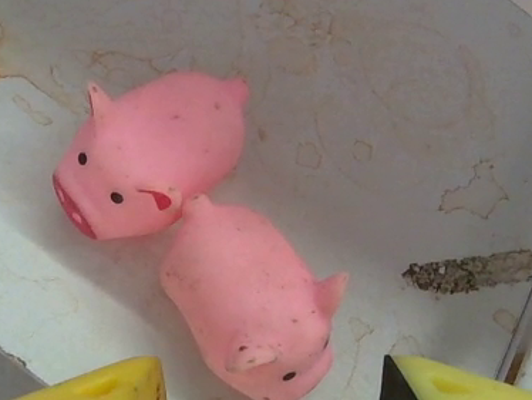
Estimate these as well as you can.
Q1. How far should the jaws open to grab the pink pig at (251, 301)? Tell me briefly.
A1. Just about 4.3 cm.

